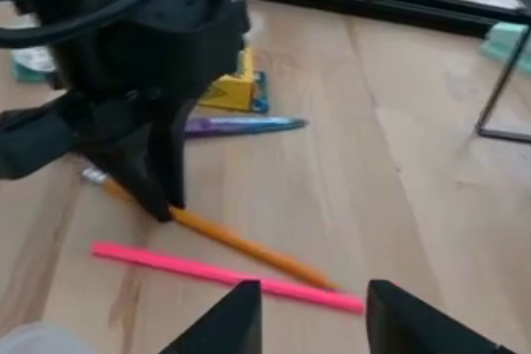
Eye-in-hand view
the orange pencil left-right offset from the gripper axis = 2.3 inches to the left
forward gripper travel left to the orange pencil = 8.3 inches
